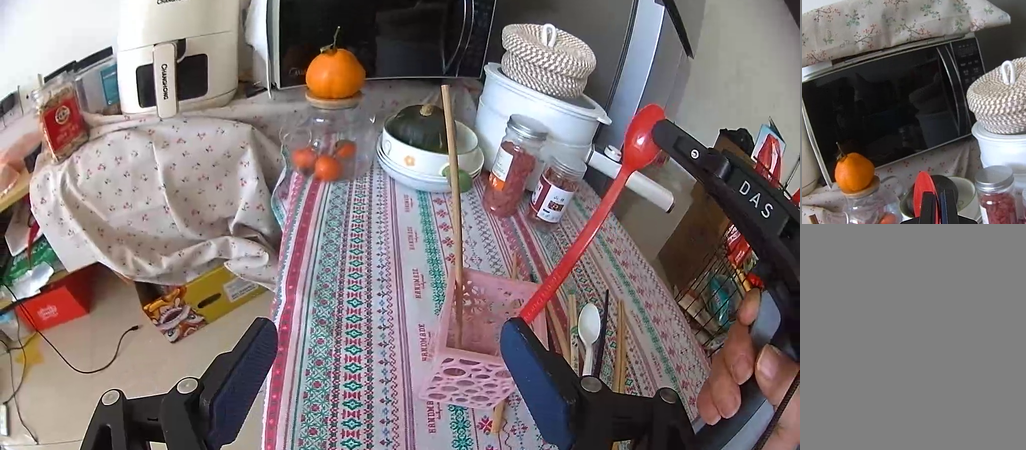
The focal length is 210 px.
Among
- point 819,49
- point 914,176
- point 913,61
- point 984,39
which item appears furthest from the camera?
point 984,39

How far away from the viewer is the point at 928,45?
1.892ft

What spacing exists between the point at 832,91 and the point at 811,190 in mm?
281

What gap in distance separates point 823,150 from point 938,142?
275mm

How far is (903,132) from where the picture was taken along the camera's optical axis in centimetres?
58.9

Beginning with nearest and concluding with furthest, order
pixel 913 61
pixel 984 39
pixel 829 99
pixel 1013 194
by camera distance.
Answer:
pixel 1013 194 → pixel 829 99 → pixel 913 61 → pixel 984 39

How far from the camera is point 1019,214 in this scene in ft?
1.193

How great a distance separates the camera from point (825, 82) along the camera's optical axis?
522 mm

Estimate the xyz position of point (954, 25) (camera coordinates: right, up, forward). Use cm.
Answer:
(9.3, 20.8, 56.7)

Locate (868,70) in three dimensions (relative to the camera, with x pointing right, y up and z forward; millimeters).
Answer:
(-101, 91, 547)

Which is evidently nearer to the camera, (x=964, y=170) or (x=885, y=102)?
(x=885, y=102)

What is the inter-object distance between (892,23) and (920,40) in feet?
0.268

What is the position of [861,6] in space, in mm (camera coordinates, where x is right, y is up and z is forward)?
(-118, 233, 513)

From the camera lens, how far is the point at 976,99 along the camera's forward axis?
1.276ft

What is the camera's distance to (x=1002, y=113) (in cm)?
35.8

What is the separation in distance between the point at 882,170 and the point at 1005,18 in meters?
0.469

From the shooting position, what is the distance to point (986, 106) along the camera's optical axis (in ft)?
1.212

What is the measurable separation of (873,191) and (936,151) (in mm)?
228

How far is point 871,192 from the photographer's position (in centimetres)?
46.8

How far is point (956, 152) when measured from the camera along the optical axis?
2.161 ft

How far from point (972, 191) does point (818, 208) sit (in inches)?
14.42

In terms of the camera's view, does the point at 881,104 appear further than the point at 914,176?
No

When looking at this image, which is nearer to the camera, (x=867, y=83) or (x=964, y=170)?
(x=867, y=83)
